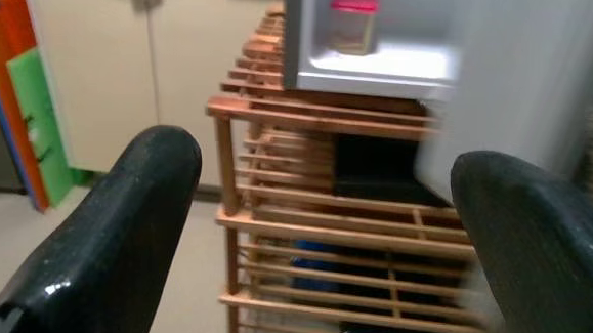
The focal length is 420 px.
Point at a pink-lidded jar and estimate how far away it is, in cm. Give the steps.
Position in the image: (353, 23)
Endpoints: (331, 21), (375, 25)
Size in pixels = sqrt((375 - 331)**2 + (25 - 21)**2) = 44 px
Real size ~ 6.0 cm
Distance = focal length * real size / size in pixels = 420 * 6.0 / 44 = 57.3 cm
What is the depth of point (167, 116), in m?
1.081
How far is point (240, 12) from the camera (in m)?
0.926
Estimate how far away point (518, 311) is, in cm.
7.7
